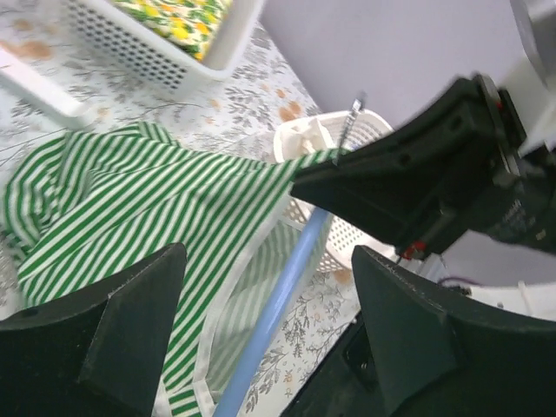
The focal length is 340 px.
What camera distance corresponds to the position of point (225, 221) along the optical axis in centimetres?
31.8

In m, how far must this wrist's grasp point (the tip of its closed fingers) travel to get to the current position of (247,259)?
0.167

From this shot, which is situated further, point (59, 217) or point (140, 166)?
point (140, 166)

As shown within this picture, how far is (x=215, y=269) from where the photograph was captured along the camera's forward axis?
12.39 inches

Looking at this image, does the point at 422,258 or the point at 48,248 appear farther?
the point at 48,248

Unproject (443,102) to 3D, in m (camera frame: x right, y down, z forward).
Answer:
(0.095, -0.060, 0.186)

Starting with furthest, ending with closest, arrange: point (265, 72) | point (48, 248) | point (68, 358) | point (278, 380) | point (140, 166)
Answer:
1. point (265, 72)
2. point (278, 380)
3. point (140, 166)
4. point (48, 248)
5. point (68, 358)

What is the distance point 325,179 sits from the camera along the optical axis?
223 millimetres

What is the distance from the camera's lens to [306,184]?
23.1 centimetres

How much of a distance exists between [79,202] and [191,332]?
161mm

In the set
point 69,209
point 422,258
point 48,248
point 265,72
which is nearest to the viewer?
point 422,258

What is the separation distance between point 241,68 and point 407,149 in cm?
50.7

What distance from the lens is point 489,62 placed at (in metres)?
0.560

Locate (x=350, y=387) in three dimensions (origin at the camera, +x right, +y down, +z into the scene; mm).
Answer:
(110, 242, 467)

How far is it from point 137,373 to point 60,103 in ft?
1.235

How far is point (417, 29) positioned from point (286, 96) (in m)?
0.262

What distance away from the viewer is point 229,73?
43.4 cm

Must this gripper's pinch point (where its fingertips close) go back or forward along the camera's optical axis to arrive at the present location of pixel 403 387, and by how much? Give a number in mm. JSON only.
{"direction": "back", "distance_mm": 55}

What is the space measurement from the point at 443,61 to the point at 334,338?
51.0 centimetres

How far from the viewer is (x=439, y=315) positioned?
0.075 metres

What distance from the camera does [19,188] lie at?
12.40 inches

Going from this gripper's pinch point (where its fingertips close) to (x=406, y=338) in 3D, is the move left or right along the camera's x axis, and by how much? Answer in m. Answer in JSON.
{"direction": "right", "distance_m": 0.038}

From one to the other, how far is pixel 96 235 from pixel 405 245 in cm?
26.0

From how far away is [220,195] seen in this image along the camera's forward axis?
317 millimetres

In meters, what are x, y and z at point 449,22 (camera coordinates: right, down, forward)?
(0.304, -0.323, 0.573)

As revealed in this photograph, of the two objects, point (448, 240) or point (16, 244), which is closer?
point (448, 240)

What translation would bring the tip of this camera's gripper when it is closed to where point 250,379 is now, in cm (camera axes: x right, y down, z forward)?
(-1.0, 7.2, 3.4)
